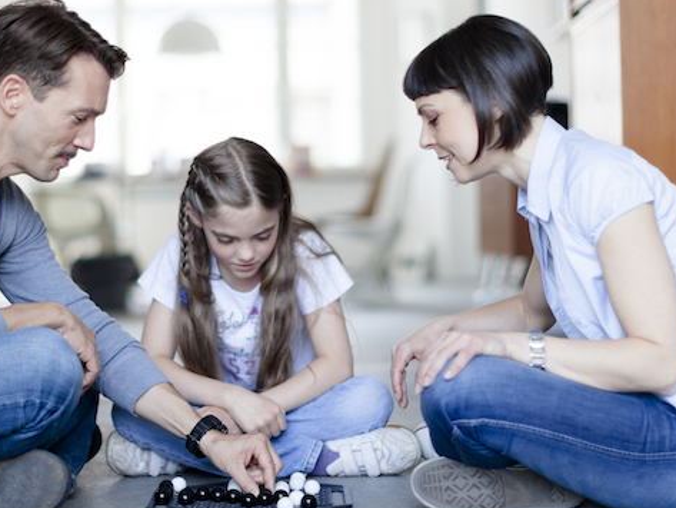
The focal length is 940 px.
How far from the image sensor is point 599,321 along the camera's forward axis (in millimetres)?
1463

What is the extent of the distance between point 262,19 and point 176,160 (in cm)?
159

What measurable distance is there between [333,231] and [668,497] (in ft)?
14.6

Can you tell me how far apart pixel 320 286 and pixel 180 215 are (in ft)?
1.01

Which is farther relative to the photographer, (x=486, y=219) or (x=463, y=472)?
(x=486, y=219)

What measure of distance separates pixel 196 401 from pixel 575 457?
71cm

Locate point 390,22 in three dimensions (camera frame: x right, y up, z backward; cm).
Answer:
(48, 212, -867)

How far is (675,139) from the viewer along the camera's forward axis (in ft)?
8.98

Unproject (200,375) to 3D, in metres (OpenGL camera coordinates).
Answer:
(-0.26, -0.23, -1.79)

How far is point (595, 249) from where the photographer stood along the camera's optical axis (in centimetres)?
140

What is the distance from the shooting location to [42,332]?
1343mm

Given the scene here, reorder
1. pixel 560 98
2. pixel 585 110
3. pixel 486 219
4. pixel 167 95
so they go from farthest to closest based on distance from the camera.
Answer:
1. pixel 167 95
2. pixel 486 219
3. pixel 560 98
4. pixel 585 110

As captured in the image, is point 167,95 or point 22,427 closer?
point 22,427

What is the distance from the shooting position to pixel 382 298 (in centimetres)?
614

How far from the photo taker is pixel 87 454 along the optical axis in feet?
5.58

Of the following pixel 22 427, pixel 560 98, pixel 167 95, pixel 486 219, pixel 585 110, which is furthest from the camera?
pixel 167 95

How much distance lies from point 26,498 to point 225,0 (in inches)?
306

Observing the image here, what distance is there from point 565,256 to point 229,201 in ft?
1.96

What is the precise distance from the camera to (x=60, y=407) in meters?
1.36

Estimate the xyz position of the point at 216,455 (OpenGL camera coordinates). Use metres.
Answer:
(-0.19, -0.32, -1.47)

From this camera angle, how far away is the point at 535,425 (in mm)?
1355

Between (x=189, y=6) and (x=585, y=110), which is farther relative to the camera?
(x=189, y=6)

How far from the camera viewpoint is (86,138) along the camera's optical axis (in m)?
1.52
